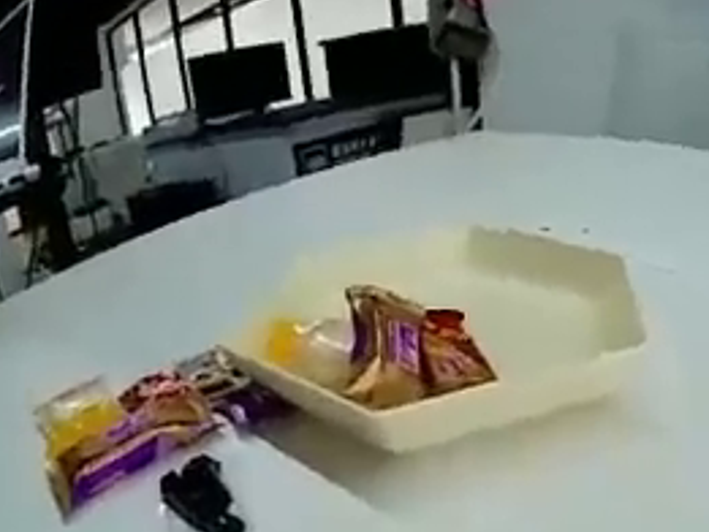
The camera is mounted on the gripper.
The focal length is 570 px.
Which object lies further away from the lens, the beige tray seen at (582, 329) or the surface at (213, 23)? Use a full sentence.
Between the beige tray seen at (582, 329) and the surface at (213, 23), the greater distance from the camera belongs to the surface at (213, 23).

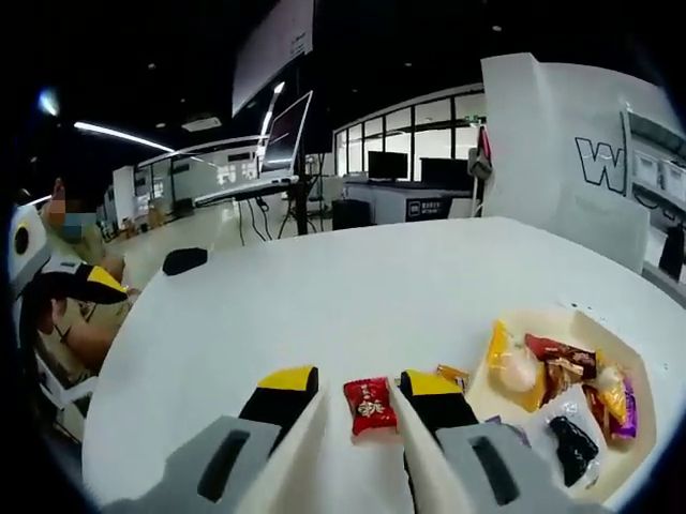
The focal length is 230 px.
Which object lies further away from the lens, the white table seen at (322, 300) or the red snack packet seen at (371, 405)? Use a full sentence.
Between the white table seen at (322, 300) and the red snack packet seen at (371, 405), the greater distance from the camera belongs to the white table.

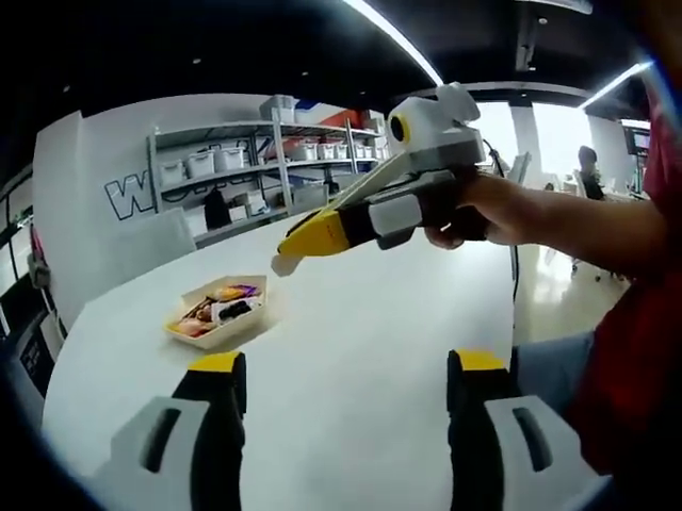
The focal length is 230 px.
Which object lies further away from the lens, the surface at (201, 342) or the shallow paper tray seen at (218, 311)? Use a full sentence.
Between the surface at (201, 342) and the shallow paper tray seen at (218, 311), the greater distance from the camera belongs to the shallow paper tray seen at (218, 311).

